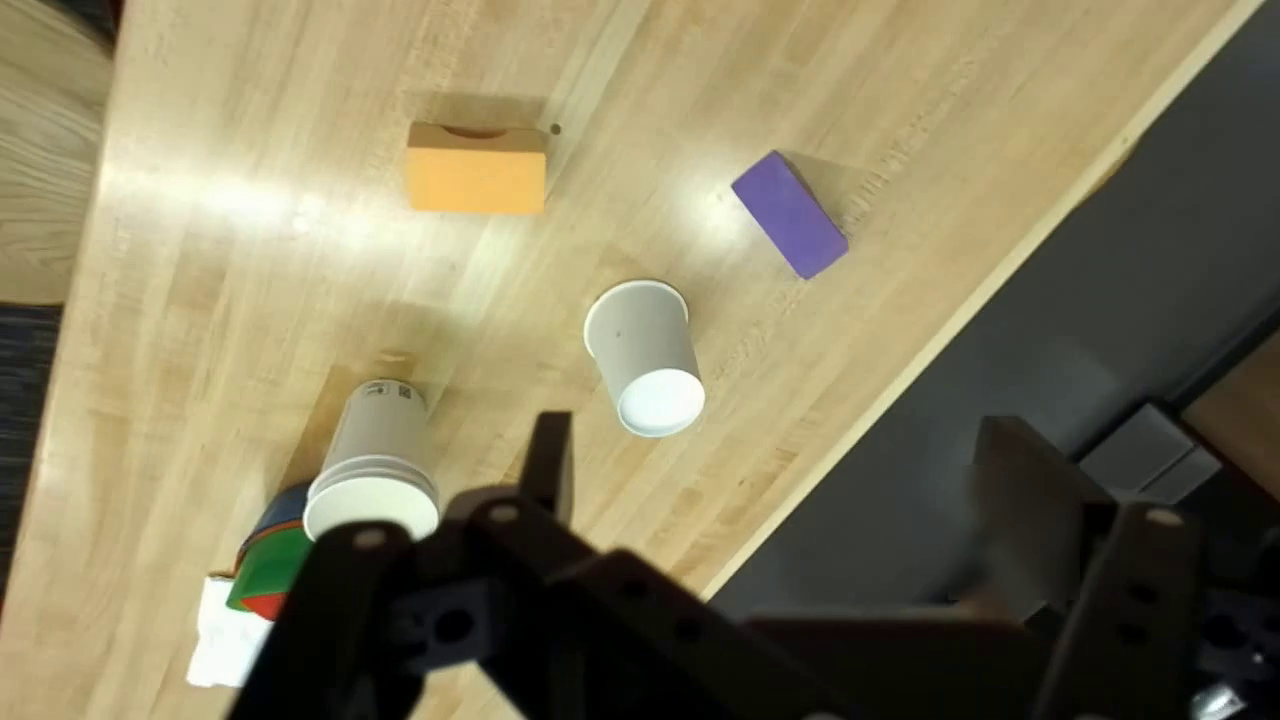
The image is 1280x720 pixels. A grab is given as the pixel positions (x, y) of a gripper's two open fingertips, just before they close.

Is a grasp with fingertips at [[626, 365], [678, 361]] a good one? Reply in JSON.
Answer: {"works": false, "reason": "too_narrow"}

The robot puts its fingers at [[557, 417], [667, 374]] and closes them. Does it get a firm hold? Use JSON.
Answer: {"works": false, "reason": "finger_hits_object"}

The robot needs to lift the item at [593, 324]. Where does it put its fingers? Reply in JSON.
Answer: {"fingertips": [[593, 392], [707, 350]]}

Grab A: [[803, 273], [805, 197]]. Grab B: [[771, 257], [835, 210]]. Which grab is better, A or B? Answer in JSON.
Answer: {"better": "B", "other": "finger_hits_object"}

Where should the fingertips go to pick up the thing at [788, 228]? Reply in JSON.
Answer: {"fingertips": [[756, 245], [827, 191]]}

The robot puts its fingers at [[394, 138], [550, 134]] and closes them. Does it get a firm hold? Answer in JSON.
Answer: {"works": true}

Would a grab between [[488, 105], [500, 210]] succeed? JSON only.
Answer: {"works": true}

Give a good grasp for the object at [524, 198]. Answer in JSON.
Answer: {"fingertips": [[399, 169], [550, 154]]}

